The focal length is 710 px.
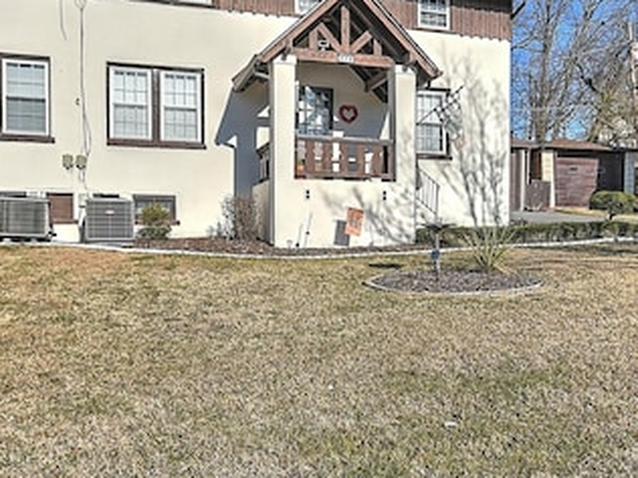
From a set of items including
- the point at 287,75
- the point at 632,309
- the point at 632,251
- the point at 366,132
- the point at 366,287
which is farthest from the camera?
the point at 366,132

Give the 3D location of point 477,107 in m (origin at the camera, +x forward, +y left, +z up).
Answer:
(17.69, -4.00, 3.29)

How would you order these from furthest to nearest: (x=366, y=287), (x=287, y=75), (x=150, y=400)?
(x=287, y=75)
(x=366, y=287)
(x=150, y=400)

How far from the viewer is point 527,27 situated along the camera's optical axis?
37028 mm

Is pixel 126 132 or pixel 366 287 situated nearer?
pixel 366 287

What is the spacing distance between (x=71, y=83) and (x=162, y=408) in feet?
39.3

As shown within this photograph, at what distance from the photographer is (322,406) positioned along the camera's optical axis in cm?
436

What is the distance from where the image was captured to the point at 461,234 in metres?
13.3

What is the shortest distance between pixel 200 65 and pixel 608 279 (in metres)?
10.3

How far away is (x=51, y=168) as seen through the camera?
47.8 feet

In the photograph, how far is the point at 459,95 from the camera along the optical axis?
17550 mm

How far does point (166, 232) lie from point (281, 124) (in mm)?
3269

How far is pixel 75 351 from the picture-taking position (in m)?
5.77

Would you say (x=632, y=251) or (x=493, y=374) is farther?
(x=632, y=251)

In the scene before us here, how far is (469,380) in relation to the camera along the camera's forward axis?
15.8ft

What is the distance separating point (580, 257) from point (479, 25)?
9.05 meters

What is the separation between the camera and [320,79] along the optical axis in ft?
53.3

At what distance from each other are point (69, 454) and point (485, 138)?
51.4ft

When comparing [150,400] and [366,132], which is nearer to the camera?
[150,400]

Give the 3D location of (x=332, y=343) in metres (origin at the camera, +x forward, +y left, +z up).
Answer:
(5.90, -0.12, -0.88)

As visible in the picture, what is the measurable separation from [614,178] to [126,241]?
2208cm

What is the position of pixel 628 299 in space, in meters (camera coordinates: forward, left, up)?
(7.23, -3.24, -0.63)

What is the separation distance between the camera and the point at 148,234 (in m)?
14.4
